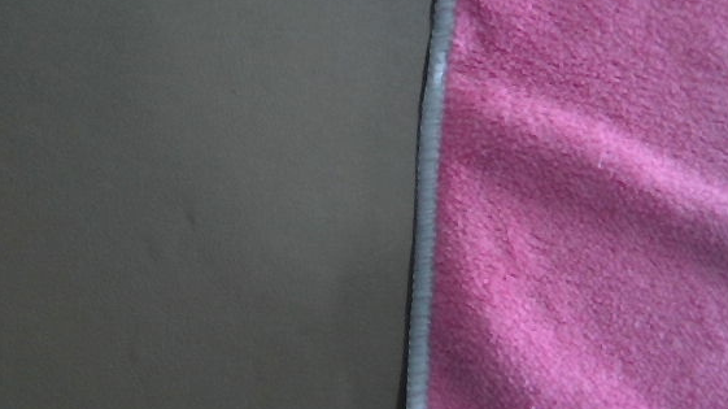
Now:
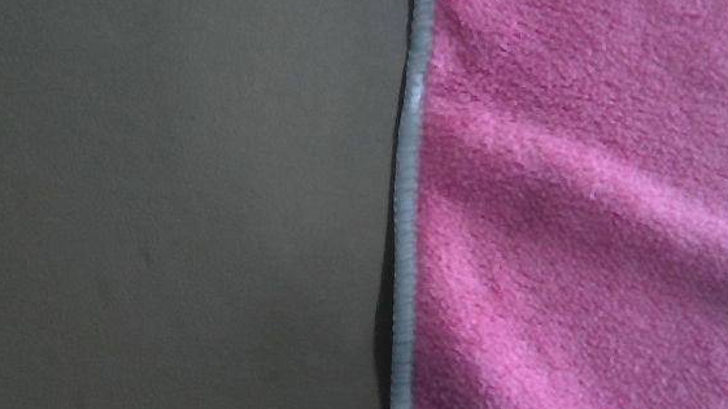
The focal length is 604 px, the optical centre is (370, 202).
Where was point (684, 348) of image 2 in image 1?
[680, 306]
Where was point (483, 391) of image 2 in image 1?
[494, 341]
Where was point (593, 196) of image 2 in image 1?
[600, 166]
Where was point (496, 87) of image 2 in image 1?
[512, 65]
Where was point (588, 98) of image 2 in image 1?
[596, 75]
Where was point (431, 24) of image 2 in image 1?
[453, 5]
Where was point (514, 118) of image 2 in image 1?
[529, 94]
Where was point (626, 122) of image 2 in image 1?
[630, 98]
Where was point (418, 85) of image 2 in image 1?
[441, 62]
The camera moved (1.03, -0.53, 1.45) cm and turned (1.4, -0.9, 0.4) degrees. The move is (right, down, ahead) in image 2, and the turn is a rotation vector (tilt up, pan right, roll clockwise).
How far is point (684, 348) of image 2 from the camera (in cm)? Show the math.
Same point in image 1: (680, 306)
Lens distortion: small
Without the rotation = (680, 306) rotated by (-1.4, 0.9, -0.4) degrees = (694, 320)
Shift in y = 320 - 348 = -28 px
Pixels from centre = 320 - 202 = 118 px
Depth = (focal length * move down - pixels from centre * move ahead) / shift = (604 * (-0.53) - 118 * 1.45) / (-28) = (-320.12 - 171.1) / (-28) = -491.22 / (-28) = 17.5 cm
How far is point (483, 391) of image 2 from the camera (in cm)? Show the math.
Same point in image 1: (494, 341)
Lens distortion: small
Without the rotation = (494, 341) rotated by (-1.4, 0.9, -0.4) degrees = (506, 356)
Shift in y = 356 - 391 = -35 px
Pixels from centre = 356 - 202 = 154 px
Depth = (focal length * move down - pixels from centre * move ahead) / shift = (604 * (-0.53) - 154 * 1.45) / (-35) = (-320.12 - 223.3) / (-35) = -543.42 / (-35) = 15.5 cm
